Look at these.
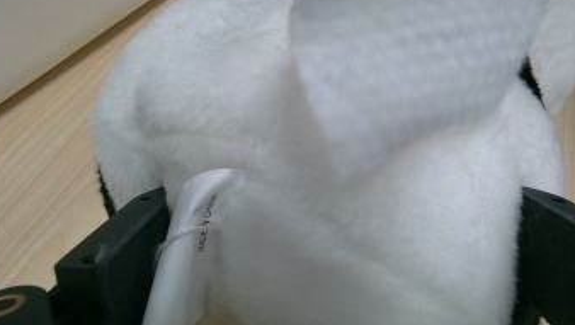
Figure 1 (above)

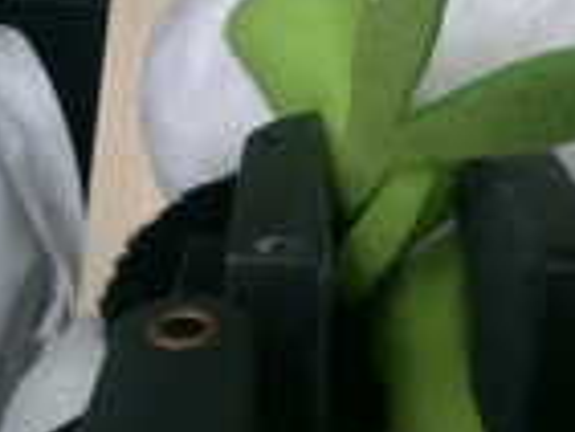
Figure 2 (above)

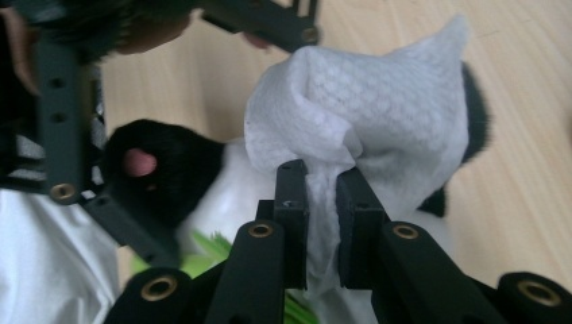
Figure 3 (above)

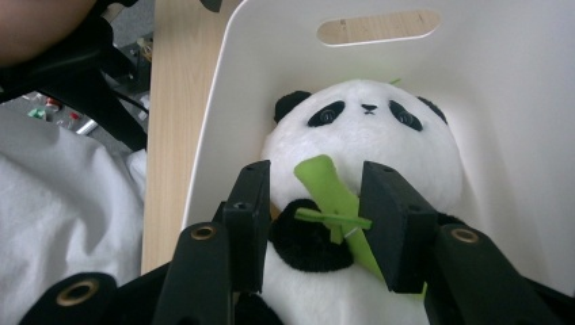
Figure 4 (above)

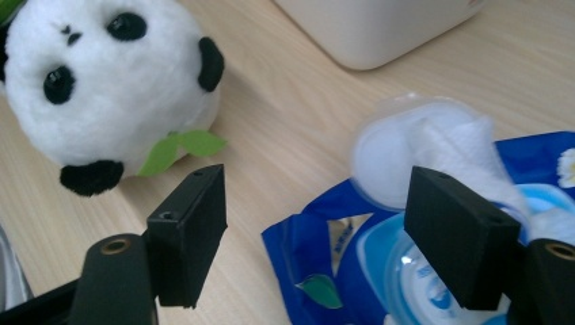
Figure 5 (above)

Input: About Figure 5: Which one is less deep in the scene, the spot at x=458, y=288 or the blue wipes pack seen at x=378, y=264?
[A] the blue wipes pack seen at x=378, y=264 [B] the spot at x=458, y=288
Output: B
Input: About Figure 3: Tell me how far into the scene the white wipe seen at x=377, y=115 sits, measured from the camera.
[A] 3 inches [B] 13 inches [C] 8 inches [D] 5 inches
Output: A
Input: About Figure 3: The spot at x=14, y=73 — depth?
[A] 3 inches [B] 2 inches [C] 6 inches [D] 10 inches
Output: A
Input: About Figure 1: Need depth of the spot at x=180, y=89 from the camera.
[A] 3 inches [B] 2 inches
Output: A
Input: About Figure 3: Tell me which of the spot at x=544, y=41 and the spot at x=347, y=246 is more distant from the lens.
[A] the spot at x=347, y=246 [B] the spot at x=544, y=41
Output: B
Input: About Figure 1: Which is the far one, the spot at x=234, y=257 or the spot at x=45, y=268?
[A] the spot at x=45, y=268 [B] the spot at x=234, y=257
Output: A
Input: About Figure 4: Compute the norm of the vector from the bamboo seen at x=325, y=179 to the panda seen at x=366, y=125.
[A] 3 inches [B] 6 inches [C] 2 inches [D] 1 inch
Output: C
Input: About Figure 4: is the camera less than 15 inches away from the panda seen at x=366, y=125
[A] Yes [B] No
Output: A
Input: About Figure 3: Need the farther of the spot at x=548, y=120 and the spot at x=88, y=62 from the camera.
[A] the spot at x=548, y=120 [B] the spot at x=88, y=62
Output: A
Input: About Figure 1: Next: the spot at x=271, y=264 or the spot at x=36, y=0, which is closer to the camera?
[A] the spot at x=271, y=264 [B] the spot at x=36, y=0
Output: A
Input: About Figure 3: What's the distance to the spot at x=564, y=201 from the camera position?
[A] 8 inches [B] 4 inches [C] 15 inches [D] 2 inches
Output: A
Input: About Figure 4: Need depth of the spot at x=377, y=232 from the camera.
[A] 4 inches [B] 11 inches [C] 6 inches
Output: A
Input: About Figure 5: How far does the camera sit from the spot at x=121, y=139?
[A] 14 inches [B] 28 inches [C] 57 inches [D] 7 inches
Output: D
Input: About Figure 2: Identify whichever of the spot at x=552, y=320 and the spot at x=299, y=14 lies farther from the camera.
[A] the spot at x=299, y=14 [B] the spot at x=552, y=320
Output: A
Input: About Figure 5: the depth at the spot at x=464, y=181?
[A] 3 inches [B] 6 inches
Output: B
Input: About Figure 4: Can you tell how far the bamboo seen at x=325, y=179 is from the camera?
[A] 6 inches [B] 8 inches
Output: A
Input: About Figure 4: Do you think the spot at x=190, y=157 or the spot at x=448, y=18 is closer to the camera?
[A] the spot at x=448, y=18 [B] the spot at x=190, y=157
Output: A
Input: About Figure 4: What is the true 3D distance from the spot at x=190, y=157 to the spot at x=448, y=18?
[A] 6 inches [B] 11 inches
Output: B
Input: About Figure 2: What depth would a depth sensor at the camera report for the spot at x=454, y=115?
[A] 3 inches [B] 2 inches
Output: A
